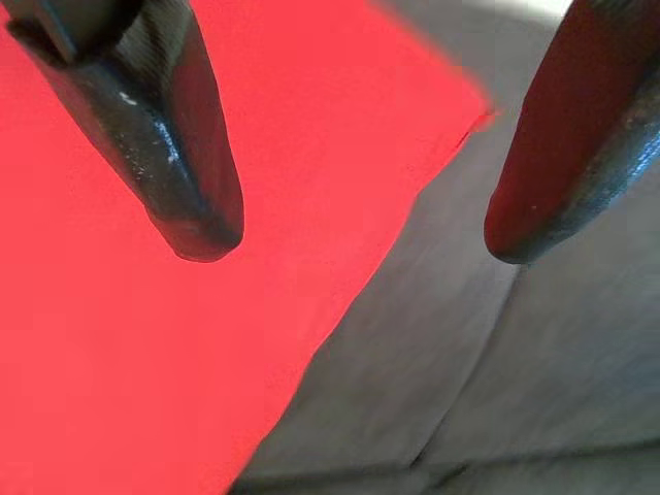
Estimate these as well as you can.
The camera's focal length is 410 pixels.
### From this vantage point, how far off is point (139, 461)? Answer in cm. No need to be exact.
Looks like 24cm.

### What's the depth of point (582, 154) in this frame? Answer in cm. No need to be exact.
It's about 7cm away.

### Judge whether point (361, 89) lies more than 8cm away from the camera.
yep

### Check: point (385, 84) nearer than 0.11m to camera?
nope

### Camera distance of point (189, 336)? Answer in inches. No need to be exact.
Estimated at 8in.

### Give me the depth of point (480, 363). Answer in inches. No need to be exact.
Around 18in.

